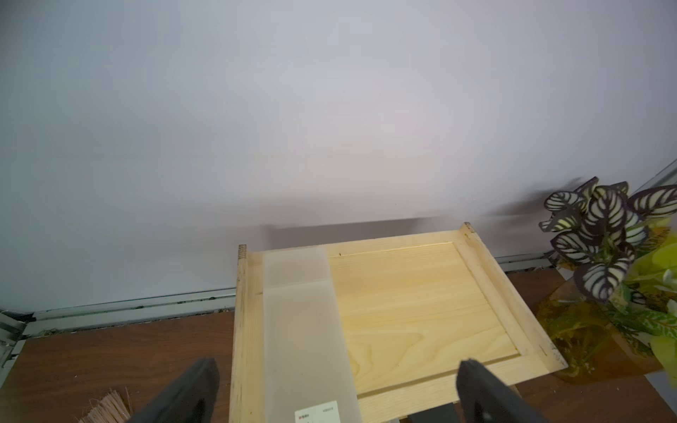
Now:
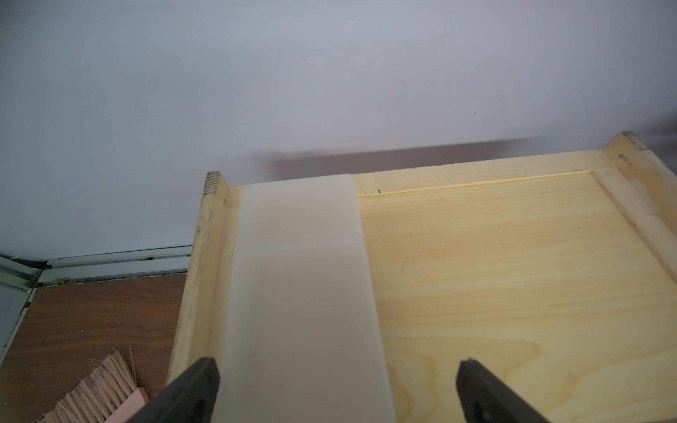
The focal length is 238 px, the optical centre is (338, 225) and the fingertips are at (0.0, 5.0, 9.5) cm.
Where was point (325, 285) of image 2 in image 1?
[313, 305]
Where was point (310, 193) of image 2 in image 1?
[303, 257]
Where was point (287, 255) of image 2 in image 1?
[293, 291]
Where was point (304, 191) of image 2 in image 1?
[300, 255]
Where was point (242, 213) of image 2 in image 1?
[264, 269]
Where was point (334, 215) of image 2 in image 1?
[316, 269]
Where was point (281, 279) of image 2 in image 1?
[290, 303]
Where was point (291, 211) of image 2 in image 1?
[294, 267]
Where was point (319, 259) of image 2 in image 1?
[309, 293]
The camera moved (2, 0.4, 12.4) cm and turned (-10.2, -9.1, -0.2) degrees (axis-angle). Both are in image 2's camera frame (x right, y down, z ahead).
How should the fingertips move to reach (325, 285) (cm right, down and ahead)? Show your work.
Match in image 1: (313, 305)
Lens distortion: small
Corrected for the turn = (313, 305) rotated by (10.2, 9.1, 0.2) degrees = (351, 260)
Shift in x = 351 − 325 = 26 px
Pixels from centre = 351 − 338 = 13 px
Depth = (focal length × move right − pixels from centre × move ahead) / shift = (238 × 2 − 13 × 12.4) / 26 = (476 − 161.2) / 26 = 314.8 / 26 = 12.1 cm
Right of the camera ≈ -0.7 cm
Down from the camera ≈ 2.8 cm
From the fingertips = (right, down, depth) − fingertips = (-0.7, 2.8, 12.1) − (0.0, 5.0, 9.5) = (-0.7, -2.2, 2.6) cm
Between the fingers? no
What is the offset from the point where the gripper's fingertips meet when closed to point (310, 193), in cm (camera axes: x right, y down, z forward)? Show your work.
Match in image 1: (303, 257)
Lens distortion: small
Corrected for the turn = (303, 257) rotated by (10.2, 9.1, 0.2) degrees = (341, 214)
Shift in x = 341 − 310 = 31 px
Pixels from centre = 341 − 338 = 3 px
Depth = (focal length × move right − pixels from centre × move ahead) / shift = (238 × 2 − 3 × 12.4) / 31 = (476 − 37.2) / 31 = 438.8 / 31 = 14.2 cm
Right of the camera = (x − centre x) × depth / focal length = (310 − 338) × 14.2 / 238 = -1.7 cm
Down from the camera = (y − centre y) × depth / focal length = (193 − 225) × 14.2 / 238 = -1.9 cm
From the fingertips = (right, down, depth) − fingertips = (-1.7, -1.9, 14.2) − (0.0, 5.0, 9.5) = (-1.7, -6.9, 4.7) cm
Between the fingers? no
